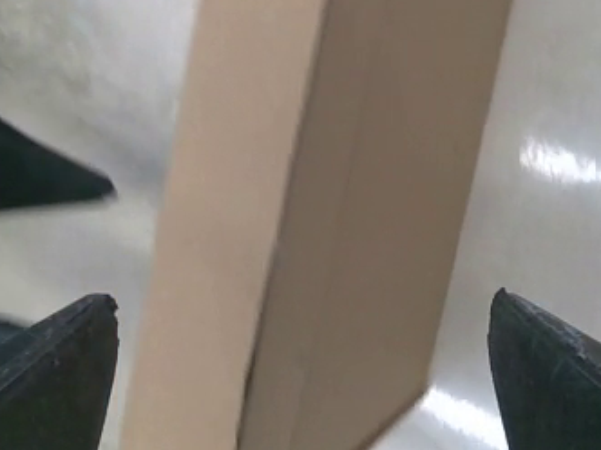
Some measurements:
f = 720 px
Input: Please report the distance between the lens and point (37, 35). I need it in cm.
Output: ~47.6 centimetres.
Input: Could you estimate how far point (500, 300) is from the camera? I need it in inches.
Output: ~5.6 inches.
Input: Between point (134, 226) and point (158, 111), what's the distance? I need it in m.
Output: ~0.074 metres.
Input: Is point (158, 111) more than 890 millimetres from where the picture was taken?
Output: No.
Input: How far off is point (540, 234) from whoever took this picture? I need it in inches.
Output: ~14.2 inches.
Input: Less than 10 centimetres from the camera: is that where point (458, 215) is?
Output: No.
